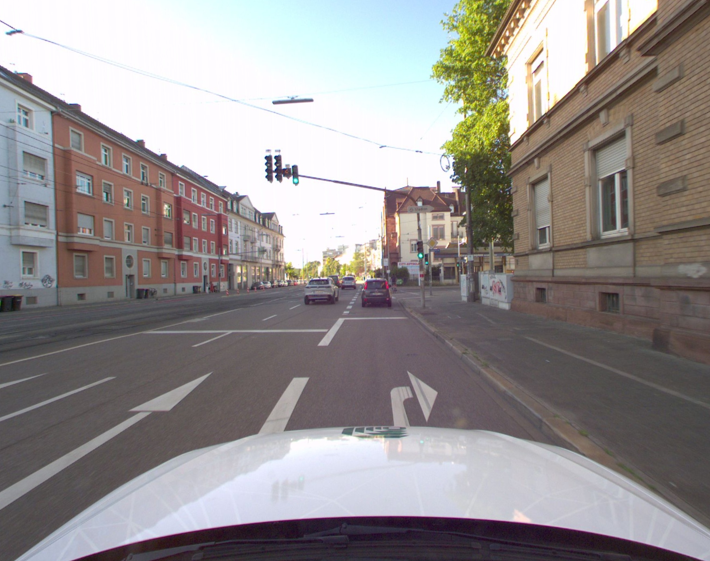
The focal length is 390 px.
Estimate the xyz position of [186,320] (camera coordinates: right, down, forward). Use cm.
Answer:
(-666, 156, 1588)

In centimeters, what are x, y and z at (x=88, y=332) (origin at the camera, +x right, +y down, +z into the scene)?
(-843, 163, 1281)

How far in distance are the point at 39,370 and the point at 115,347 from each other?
237cm

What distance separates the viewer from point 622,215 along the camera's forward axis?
8539mm

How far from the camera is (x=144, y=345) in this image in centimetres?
973

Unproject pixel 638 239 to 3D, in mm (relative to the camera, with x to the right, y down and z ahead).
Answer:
(5727, -807, 7696)

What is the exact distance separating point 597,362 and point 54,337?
13.7 meters

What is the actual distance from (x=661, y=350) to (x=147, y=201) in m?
47.1

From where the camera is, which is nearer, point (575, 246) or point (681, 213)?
point (681, 213)

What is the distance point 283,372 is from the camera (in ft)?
21.6

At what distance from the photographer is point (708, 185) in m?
5.44

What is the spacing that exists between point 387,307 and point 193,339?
11.7 meters

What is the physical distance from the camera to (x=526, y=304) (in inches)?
520

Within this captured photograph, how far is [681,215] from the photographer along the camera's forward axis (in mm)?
5942

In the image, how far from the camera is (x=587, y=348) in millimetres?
7016

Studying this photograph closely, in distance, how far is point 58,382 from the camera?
20.6ft

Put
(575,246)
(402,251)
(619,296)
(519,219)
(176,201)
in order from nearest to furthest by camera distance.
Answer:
(619,296), (575,246), (519,219), (176,201), (402,251)

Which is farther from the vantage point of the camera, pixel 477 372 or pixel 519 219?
pixel 519 219

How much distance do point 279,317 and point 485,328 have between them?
881cm

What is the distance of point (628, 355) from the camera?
20.7 feet

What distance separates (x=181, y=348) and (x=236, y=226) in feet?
218

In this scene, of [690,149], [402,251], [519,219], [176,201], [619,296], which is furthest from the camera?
[402,251]

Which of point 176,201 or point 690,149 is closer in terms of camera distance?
point 690,149
